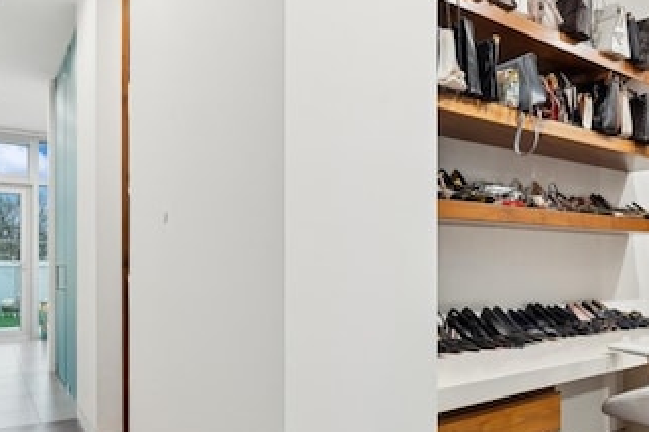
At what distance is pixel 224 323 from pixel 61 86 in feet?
15.1

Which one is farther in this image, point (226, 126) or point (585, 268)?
point (585, 268)

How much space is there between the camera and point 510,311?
101 inches

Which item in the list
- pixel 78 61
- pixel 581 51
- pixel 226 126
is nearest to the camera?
pixel 226 126

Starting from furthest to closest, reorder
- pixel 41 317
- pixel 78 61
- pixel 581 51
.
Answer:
1. pixel 41 317
2. pixel 78 61
3. pixel 581 51

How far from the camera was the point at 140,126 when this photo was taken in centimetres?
245

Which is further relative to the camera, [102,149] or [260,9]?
[102,149]

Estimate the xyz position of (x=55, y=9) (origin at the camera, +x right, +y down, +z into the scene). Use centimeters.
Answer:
(-198, -151, 438)

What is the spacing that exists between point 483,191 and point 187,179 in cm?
125

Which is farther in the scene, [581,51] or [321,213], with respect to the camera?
[581,51]

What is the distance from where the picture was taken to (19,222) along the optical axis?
324 inches

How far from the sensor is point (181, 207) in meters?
1.87

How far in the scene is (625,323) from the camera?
110 inches

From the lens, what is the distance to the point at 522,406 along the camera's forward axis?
1637 millimetres

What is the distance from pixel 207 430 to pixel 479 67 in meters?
1.70

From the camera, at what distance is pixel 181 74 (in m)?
1.92

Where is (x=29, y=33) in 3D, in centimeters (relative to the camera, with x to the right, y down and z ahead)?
(-241, -146, 483)

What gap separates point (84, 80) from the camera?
3824 millimetres

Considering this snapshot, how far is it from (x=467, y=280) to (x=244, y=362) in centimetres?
146

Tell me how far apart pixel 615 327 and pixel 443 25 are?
1818 mm

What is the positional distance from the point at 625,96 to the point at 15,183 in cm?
807

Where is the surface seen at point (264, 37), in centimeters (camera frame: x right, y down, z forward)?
(-13, -41, 133)

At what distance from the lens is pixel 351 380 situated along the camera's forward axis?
1.24m
